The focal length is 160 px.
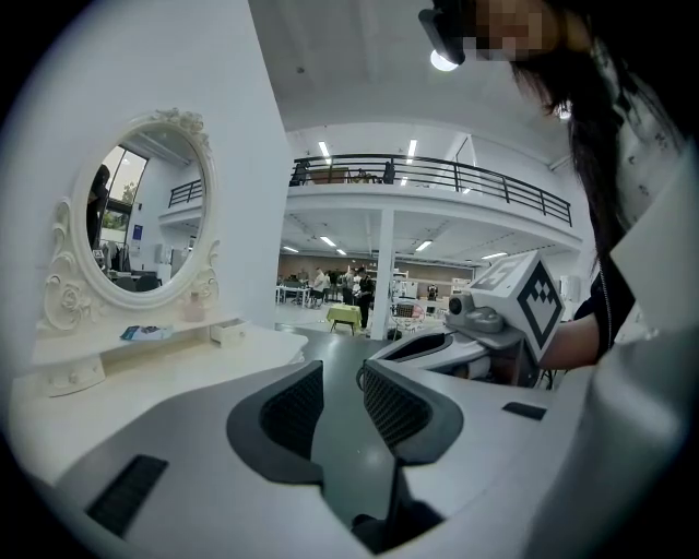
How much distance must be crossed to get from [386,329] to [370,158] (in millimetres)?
3591

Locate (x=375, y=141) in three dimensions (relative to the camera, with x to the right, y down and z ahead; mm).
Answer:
(803, -3987, 3935)

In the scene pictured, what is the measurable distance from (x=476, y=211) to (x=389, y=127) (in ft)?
10.684

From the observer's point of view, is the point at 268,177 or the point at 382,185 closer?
the point at 268,177

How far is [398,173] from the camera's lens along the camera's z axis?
3.122 m

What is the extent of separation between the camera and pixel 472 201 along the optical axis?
2481 millimetres

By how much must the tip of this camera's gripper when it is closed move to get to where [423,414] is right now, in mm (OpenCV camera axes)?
(25, 5, -54)

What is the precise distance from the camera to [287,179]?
1.170 meters

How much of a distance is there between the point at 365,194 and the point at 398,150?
292.8 cm

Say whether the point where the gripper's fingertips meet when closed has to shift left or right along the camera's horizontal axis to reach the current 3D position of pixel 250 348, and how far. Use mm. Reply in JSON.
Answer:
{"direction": "left", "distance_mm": 367}

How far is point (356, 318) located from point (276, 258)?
2.541 metres

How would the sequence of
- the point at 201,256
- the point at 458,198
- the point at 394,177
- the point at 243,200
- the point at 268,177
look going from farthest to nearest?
1. the point at 394,177
2. the point at 458,198
3. the point at 268,177
4. the point at 243,200
5. the point at 201,256

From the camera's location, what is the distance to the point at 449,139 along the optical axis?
3.360 metres

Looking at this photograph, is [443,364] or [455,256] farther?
[455,256]

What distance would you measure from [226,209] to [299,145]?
211.41 inches

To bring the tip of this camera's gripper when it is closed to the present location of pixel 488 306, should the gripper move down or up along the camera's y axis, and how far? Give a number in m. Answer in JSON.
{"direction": "up", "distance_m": 0.029}

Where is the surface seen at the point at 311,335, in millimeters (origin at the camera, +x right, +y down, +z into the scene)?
(-609, 979, 2698)

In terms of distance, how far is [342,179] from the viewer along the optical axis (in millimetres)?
3168

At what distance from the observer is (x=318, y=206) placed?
305.5 cm

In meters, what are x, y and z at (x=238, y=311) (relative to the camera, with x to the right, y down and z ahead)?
(-0.588, 0.180, 0.790)

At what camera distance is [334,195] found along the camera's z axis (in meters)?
2.964

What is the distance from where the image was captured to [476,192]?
2.804 metres

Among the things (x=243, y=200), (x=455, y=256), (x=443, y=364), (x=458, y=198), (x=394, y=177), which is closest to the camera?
(x=443, y=364)

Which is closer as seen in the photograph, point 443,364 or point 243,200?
point 443,364

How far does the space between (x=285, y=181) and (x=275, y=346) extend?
46.78 inches

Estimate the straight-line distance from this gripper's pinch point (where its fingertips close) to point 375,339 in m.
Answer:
2.850

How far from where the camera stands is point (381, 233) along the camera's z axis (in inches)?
108.96
